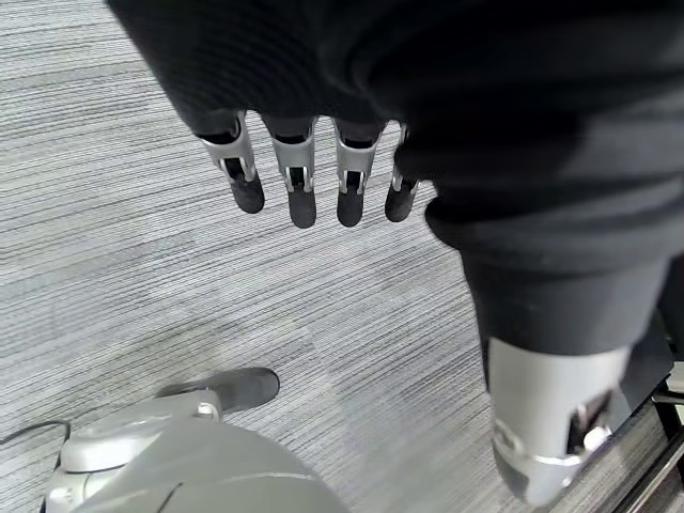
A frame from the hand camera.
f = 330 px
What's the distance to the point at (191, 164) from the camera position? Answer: Maybe 52.0 centimetres.
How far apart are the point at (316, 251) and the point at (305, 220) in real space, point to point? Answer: 38.0 centimetres or so.
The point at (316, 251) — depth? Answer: Roughly 57.7 centimetres.
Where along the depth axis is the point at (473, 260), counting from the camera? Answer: Depth: 6.2 centimetres.
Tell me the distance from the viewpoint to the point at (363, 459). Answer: It's about 56.3 centimetres away.
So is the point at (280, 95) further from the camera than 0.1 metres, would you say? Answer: No.
